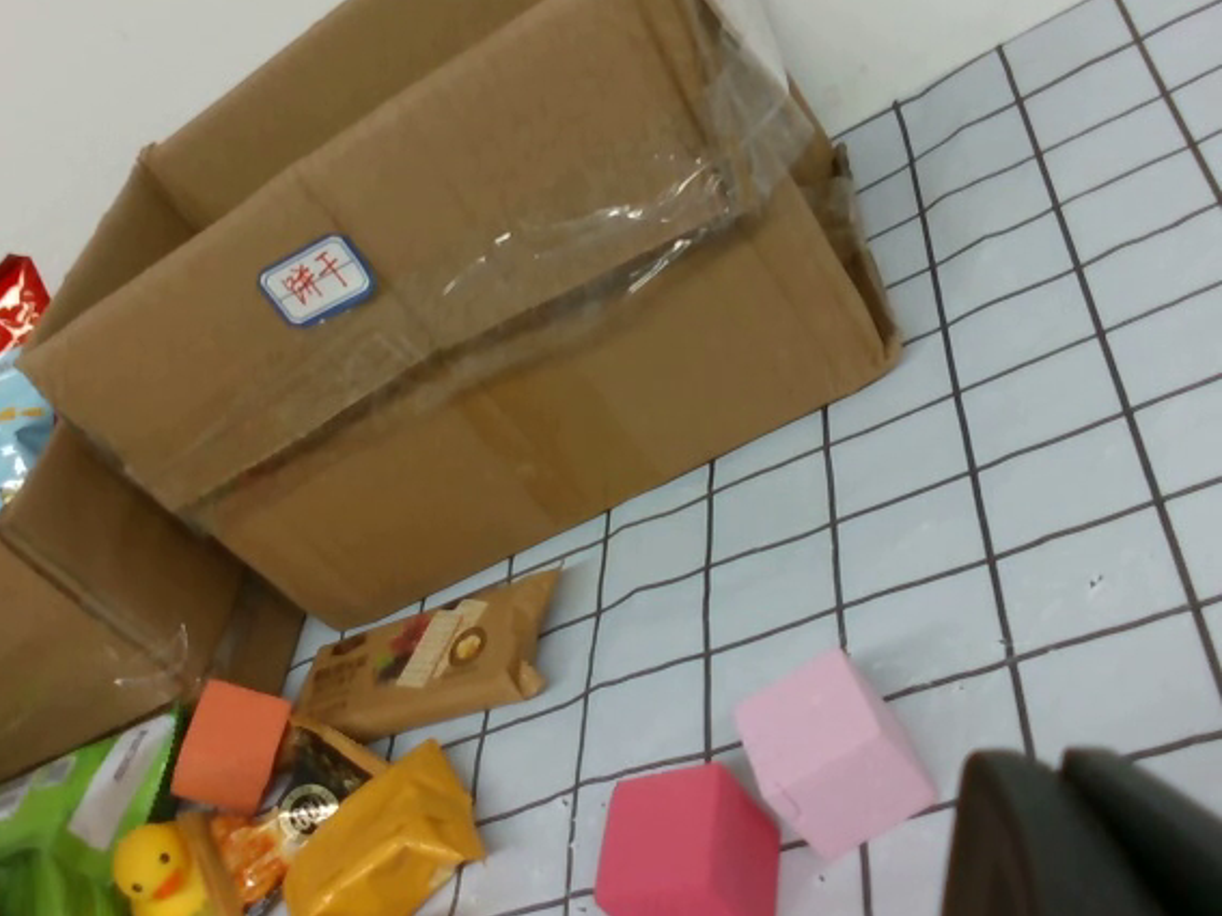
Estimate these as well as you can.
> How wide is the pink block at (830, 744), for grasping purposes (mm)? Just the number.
43
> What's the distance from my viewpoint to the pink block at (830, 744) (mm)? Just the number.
343
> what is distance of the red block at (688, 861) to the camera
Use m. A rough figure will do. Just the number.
0.34
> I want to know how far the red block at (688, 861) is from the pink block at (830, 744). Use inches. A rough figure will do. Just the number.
2
